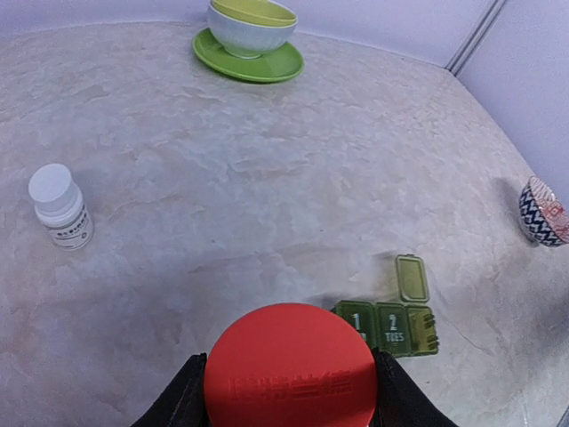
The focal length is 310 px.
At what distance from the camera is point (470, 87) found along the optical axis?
0.71 m

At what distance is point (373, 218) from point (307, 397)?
0.23m

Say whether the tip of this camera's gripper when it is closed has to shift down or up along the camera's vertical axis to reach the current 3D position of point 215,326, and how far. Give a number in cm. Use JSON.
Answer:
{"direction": "down", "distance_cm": 2.2}

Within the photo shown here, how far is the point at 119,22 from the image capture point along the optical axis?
1.278 ft

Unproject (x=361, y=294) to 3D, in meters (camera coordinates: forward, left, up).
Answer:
(0.238, -0.060, -0.064)

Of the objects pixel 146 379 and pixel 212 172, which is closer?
pixel 146 379

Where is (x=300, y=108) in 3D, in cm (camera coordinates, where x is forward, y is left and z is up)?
(35.3, -1.7, 12.2)

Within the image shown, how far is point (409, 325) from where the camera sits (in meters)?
0.21

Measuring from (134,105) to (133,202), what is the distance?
12.0cm

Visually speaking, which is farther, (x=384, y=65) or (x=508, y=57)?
(x=508, y=57)

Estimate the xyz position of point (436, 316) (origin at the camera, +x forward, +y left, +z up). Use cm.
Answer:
(24.7, -13.3, -9.0)

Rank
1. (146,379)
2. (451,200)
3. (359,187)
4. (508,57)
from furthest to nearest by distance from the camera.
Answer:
(508,57) → (451,200) → (359,187) → (146,379)

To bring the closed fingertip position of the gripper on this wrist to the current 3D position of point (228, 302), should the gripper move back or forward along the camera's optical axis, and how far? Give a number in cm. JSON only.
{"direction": "forward", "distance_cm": 10.9}

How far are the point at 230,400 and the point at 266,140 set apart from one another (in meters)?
0.26

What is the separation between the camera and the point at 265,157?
29.0cm

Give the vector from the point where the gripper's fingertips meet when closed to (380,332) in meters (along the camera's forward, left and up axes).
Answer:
(0.103, -0.064, -0.030)

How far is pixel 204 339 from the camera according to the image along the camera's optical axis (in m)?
0.18

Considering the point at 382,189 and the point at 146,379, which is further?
the point at 382,189

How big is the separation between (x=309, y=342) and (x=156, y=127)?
256 millimetres

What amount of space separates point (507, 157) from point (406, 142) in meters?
0.31

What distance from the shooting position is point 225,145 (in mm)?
283

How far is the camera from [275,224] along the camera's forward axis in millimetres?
251

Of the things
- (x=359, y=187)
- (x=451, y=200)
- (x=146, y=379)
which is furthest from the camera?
(x=451, y=200)

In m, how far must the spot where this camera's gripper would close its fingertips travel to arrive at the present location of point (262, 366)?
0.02

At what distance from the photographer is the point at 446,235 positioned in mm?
311

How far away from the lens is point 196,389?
0.240ft

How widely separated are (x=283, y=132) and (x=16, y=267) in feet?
0.90
